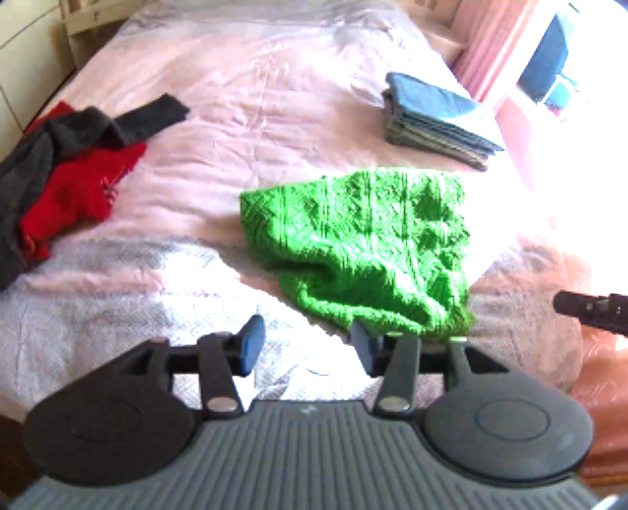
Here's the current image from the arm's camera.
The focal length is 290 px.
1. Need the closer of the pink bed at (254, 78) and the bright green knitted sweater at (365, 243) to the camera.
the bright green knitted sweater
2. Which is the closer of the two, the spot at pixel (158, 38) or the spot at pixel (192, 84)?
the spot at pixel (192, 84)
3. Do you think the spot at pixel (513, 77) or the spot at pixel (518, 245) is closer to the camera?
the spot at pixel (518, 245)
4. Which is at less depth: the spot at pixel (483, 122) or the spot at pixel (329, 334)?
the spot at pixel (329, 334)
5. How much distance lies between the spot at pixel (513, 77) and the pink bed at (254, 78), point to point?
1413 mm
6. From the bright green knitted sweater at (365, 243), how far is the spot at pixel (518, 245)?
371 mm
